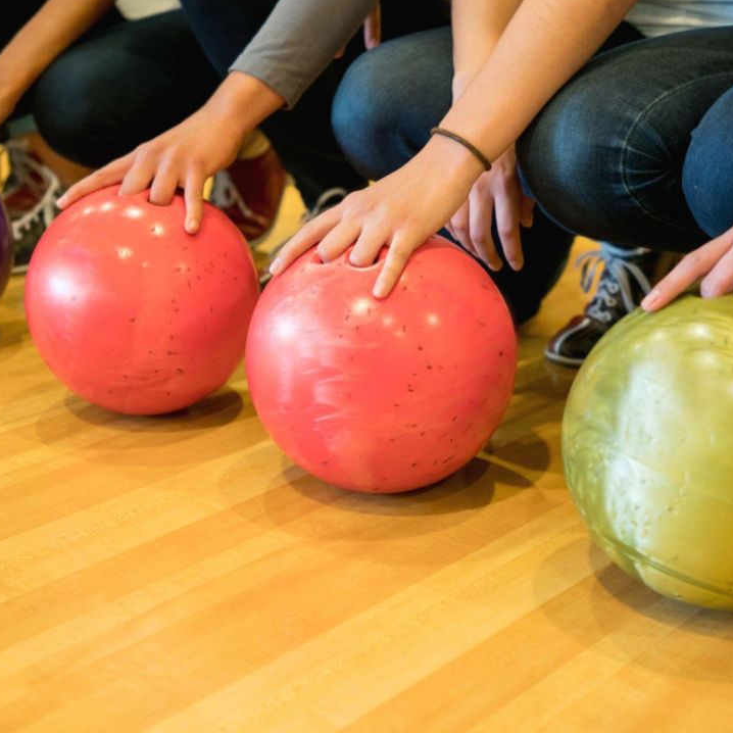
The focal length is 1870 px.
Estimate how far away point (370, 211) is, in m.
1.47
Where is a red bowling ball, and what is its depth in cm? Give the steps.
Location: (382, 369)
Edge pixels: (249, 384), (516, 352)
Span in pixels = √((516 - 249)² + (384 - 352)²) = 269 px
True span ≈ 20.8 cm
Distance = focal length × true span / span in pixels = 1870 × 20.8 / 269 = 144.6 cm
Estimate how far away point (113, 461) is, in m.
1.61
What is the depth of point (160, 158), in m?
1.65
